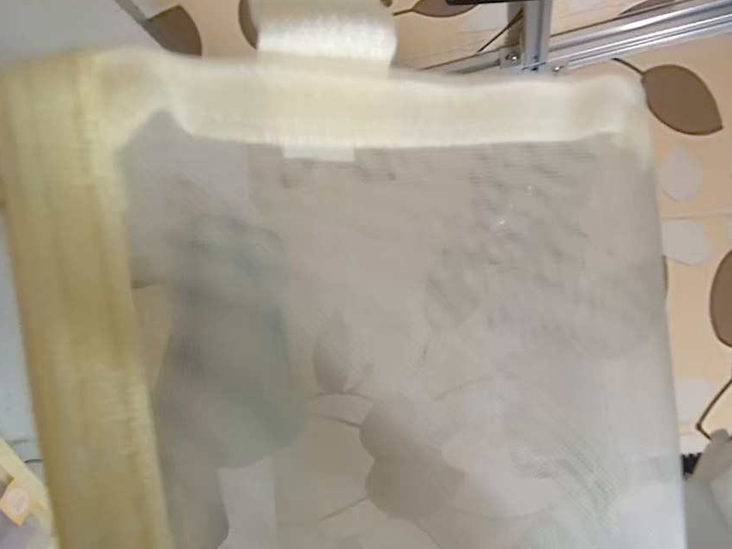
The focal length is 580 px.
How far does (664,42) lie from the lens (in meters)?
0.761

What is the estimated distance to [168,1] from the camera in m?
0.623

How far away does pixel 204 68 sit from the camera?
0.093 meters

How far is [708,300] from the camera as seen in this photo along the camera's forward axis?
692 mm

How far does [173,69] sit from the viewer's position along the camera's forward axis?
0.293 ft

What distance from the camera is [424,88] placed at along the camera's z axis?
12.2 centimetres

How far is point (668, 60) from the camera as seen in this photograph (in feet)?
2.502
